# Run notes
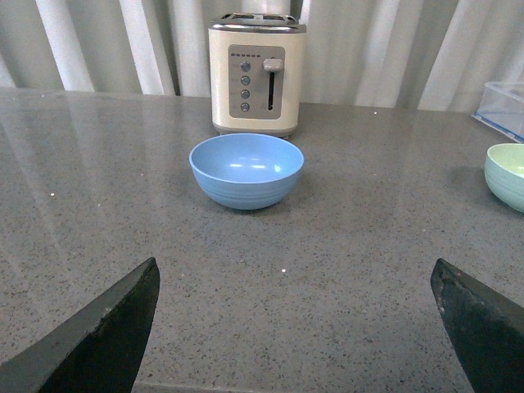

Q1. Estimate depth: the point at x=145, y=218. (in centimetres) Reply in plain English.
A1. The depth is 37.4 centimetres.

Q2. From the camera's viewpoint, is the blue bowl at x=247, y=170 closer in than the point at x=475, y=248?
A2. no

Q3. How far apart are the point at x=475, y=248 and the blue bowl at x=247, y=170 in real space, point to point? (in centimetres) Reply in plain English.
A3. Looks like 28.6 centimetres.

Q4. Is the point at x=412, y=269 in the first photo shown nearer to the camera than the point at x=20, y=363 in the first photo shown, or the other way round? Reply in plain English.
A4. Should be the point at x=20, y=363 in the first photo shown.

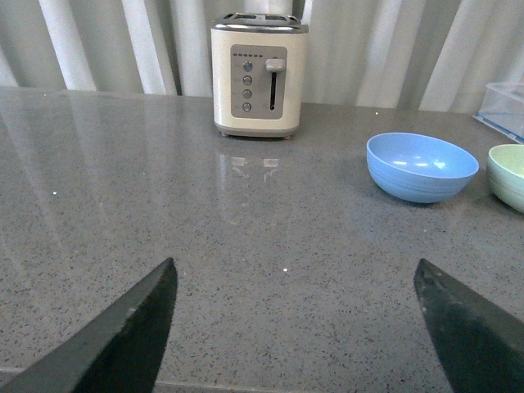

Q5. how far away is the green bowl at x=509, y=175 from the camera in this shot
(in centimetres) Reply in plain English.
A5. 38.9 centimetres or so.

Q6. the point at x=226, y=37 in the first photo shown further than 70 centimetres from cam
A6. no

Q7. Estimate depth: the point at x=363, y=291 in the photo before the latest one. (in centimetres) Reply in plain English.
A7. 28.9 centimetres from the camera.

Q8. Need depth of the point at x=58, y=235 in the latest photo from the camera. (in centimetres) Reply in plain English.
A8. It's 34.0 centimetres away.

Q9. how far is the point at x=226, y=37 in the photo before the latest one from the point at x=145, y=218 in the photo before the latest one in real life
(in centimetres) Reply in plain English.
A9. Just about 29.1 centimetres.

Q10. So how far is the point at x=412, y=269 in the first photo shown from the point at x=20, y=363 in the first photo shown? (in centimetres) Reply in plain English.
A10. Estimated: 32.2 centimetres.

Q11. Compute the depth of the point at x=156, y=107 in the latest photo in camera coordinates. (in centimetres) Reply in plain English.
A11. It's about 71.1 centimetres away.

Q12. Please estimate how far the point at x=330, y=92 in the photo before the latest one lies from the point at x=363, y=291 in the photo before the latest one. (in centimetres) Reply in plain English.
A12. About 59.6 centimetres apart.

